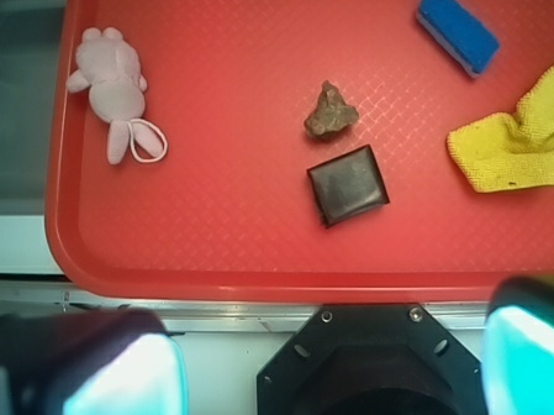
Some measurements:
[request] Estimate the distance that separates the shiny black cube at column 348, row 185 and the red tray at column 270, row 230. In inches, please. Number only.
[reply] 2.5
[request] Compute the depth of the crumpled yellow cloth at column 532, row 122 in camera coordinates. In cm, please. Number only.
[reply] 27.8
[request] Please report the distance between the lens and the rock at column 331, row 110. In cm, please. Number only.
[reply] 26.7
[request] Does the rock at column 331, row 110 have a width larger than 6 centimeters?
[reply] No.
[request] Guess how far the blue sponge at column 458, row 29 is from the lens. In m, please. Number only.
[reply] 0.287
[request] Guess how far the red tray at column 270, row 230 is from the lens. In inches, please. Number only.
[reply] 11.2
